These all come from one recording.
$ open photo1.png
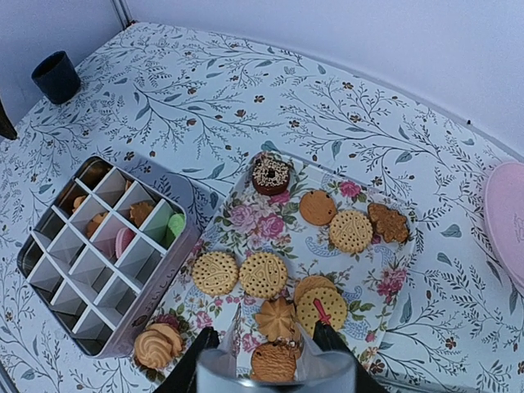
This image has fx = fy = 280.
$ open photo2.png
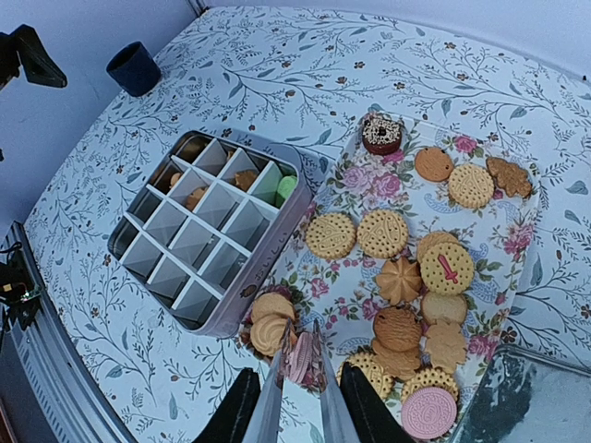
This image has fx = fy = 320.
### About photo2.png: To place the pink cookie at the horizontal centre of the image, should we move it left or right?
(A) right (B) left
B

